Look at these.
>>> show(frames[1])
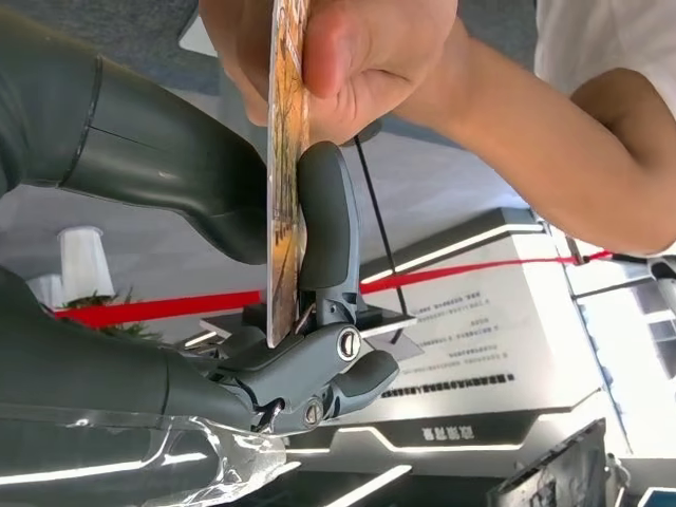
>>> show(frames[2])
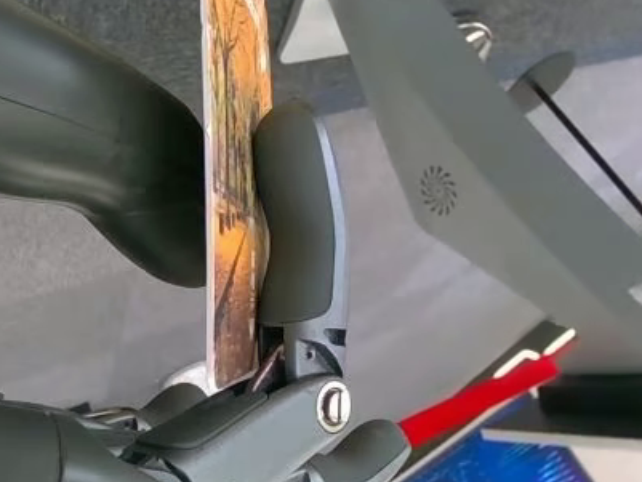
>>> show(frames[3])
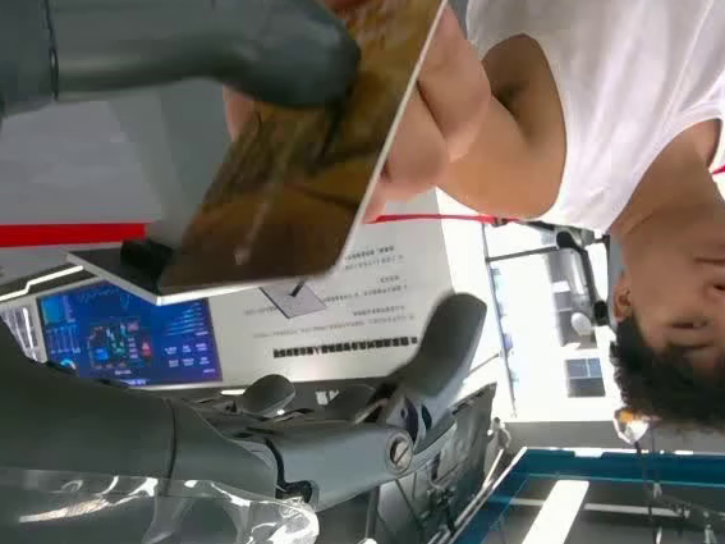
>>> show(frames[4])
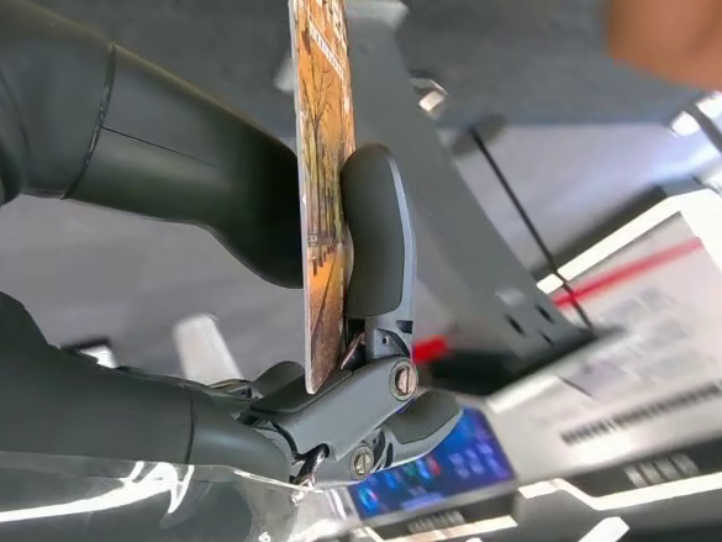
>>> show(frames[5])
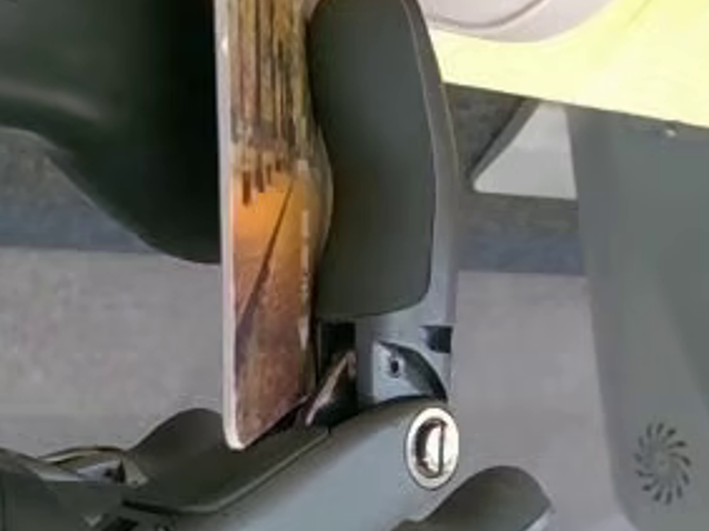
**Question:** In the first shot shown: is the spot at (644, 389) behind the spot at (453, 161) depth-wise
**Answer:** yes

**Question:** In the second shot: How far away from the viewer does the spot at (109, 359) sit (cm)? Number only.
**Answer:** 232

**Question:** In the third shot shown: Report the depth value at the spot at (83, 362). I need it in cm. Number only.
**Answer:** 804

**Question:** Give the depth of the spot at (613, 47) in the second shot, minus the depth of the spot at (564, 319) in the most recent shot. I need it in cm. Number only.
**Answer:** 53

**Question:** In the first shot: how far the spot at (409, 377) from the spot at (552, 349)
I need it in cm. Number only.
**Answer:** 191

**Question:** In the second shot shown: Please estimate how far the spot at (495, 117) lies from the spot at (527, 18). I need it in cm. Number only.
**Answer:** 94

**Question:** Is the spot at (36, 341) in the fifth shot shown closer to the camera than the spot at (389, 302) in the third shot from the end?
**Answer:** yes

